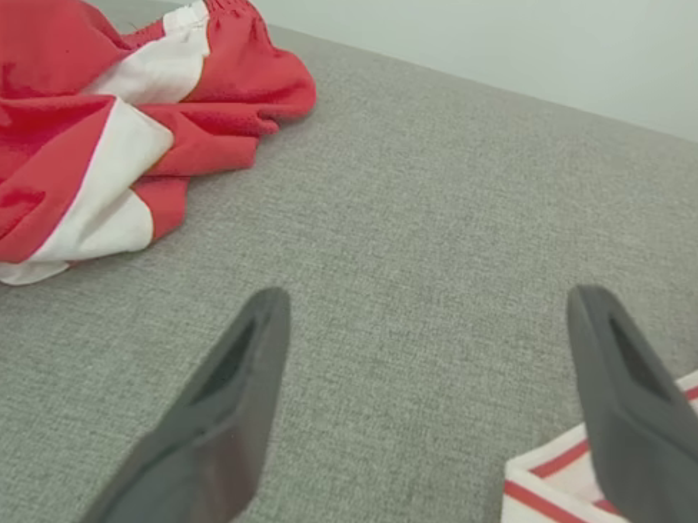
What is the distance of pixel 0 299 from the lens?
0.745 feet

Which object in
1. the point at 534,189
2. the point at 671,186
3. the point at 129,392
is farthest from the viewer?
the point at 671,186

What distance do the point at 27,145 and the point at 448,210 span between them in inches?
6.39

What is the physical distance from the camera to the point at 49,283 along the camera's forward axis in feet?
0.77

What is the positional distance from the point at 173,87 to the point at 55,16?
5.0cm

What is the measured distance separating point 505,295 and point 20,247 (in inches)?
6.36

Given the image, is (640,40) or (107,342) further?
(640,40)

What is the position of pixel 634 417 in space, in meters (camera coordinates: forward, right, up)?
(0.078, 0.034, -0.019)

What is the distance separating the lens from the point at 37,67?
0.873ft

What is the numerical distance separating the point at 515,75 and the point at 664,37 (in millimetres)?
127

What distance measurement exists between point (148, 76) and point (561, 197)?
7.42 inches

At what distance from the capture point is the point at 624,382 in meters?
0.08

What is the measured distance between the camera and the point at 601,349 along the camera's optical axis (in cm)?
9.0

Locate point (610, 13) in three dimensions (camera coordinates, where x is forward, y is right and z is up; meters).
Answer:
(0.559, 0.218, 0.207)

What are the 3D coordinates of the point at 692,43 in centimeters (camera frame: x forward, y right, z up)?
(55.2, 28.8, 18.3)

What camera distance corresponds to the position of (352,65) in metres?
0.43

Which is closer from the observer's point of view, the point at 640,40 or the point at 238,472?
the point at 238,472

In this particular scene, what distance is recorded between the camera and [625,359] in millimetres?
89

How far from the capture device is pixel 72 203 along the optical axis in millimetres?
219

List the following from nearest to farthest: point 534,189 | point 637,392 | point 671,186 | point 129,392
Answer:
point 637,392 < point 129,392 < point 534,189 < point 671,186

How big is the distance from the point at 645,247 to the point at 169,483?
264 millimetres

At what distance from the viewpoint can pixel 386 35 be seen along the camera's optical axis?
61.4 centimetres
